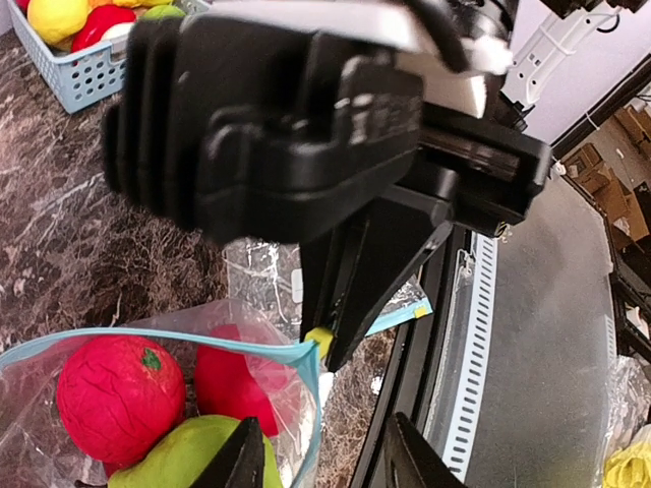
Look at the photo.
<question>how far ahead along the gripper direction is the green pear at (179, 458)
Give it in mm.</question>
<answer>8 mm.</answer>
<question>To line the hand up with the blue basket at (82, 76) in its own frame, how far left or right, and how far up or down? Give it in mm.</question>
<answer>249 mm to the left, then 135 mm up.</answer>
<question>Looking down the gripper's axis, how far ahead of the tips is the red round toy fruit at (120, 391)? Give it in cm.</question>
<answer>2.9 cm.</answer>
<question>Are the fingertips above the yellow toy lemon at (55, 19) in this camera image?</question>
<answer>No.</answer>
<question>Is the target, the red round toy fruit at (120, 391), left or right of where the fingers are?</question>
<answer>Left.</answer>
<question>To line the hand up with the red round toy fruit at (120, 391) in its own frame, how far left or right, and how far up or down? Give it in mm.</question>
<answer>90 mm to the left, then 25 mm down.</answer>
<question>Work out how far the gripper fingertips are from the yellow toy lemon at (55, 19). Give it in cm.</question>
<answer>44.1 cm.</answer>
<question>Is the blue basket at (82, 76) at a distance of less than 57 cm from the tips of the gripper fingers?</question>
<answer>Yes.</answer>
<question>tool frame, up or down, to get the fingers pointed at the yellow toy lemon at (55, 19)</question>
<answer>Up.</answer>
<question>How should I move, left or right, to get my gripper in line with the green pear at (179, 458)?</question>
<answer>Left.</answer>
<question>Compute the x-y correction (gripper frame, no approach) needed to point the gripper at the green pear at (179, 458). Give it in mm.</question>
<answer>58 mm to the left, then 39 mm down.</answer>
